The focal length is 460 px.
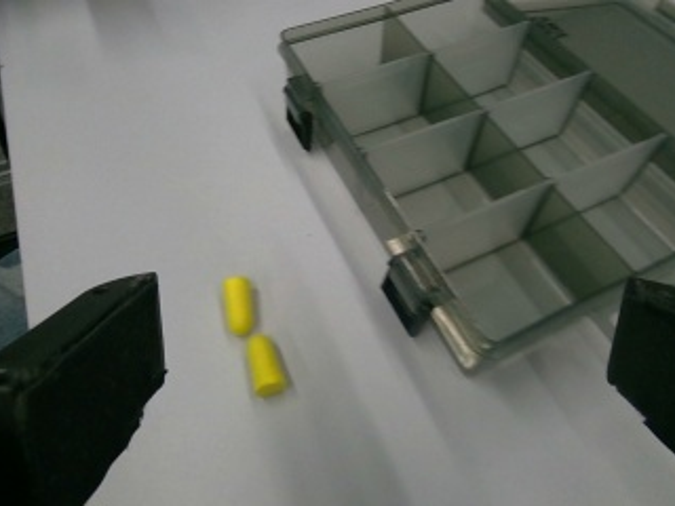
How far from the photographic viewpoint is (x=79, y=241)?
22.6cm

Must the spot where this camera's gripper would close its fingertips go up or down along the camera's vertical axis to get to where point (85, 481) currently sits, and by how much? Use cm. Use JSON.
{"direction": "down", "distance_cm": 2.6}

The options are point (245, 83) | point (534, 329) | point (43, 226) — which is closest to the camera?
point (534, 329)

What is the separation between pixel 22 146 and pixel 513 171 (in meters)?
0.267

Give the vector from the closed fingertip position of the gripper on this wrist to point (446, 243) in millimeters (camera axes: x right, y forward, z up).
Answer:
(35, 76, 10)

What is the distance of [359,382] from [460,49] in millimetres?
179

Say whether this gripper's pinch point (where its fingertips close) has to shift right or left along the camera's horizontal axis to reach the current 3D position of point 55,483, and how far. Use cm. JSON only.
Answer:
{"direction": "left", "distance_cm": 4.6}

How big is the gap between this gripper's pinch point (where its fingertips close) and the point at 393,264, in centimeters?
7.2

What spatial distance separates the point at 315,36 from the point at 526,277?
16.8 centimetres

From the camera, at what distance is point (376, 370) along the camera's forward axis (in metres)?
0.188

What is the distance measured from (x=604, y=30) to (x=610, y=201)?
150mm

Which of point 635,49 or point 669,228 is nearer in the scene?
point 669,228

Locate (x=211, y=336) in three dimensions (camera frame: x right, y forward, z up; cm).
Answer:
(-5.4, 19.8, -3.6)

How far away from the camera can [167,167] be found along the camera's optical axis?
0.251 metres

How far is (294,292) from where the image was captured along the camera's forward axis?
20.9cm

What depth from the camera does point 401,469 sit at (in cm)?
16.8

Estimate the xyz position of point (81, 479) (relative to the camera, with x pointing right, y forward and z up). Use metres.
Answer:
(-0.036, 0.064, -0.032)

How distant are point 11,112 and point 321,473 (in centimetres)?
27.6

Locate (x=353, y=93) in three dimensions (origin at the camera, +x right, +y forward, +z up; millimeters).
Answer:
(8, 232, 81)

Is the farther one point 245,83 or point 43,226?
point 245,83

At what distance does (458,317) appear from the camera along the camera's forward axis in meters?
0.161

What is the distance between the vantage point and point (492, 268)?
0.212 metres

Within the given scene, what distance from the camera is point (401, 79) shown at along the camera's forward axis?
0.784 feet

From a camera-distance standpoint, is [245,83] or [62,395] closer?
[62,395]

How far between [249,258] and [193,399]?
0.068 m

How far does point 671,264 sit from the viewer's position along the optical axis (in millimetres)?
170

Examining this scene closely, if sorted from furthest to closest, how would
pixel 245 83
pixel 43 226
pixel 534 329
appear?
pixel 245 83, pixel 43 226, pixel 534 329
